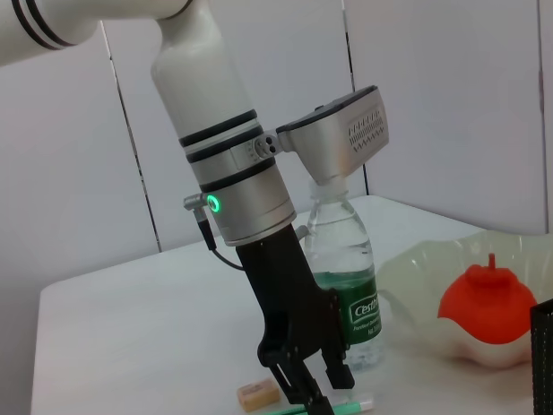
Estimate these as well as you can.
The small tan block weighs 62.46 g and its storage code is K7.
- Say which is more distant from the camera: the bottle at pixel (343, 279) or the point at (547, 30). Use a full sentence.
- Between the bottle at pixel (343, 279) and the point at (547, 30), the object deeper in the scene is the point at (547, 30).
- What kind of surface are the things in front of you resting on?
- A white tabletop
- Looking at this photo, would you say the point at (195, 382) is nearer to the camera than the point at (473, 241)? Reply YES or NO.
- YES
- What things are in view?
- I can see a robot arm with a black gripper, a clear bottle with a green label, a pale wavy-edged bowl, a red object, a small tan block, a green stick-like object and part of something black at the right edge.
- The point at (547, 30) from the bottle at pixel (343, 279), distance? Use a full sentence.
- distance from the point at (547, 30) to the bottle at pixel (343, 279) is roughly 383mm
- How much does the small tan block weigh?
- The small tan block weighs 62.46 g.
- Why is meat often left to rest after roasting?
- Resting lets the juices settle back into the meat, so less is lost when it is cut.
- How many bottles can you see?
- Just one
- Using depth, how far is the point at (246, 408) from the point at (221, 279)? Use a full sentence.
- As the crow flies, the point at (246, 408) to the point at (221, 279) is 311mm.
